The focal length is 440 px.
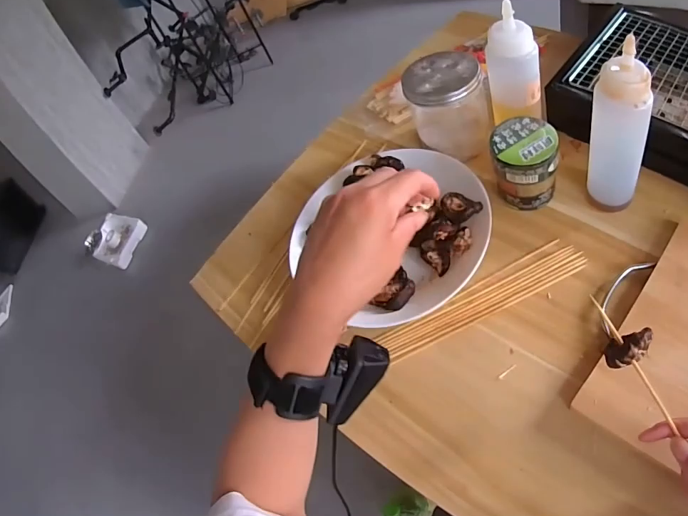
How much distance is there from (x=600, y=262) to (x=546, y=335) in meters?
0.088

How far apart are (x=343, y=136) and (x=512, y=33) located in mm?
273

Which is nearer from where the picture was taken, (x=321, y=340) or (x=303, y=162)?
(x=321, y=340)

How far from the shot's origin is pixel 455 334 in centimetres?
36.5

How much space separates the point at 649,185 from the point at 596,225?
3.33 inches

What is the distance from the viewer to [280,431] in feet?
0.921

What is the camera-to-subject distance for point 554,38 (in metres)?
0.527

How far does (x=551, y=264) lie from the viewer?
1.186 feet

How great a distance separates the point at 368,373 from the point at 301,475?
10.3cm

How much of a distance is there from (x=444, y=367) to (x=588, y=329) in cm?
12.7

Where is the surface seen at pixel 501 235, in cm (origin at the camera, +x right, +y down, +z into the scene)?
(14.8, -2.2, 39.6)

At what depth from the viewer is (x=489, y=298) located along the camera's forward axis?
0.371m

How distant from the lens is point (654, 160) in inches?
14.87

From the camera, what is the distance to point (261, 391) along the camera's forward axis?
0.871ft

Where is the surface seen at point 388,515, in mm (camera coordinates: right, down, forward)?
(61, 510, 761)

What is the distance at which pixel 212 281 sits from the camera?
508 mm

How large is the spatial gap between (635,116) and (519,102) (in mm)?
117

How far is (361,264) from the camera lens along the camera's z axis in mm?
261

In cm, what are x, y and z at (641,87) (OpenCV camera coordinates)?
(20.8, -12.8, 24.6)
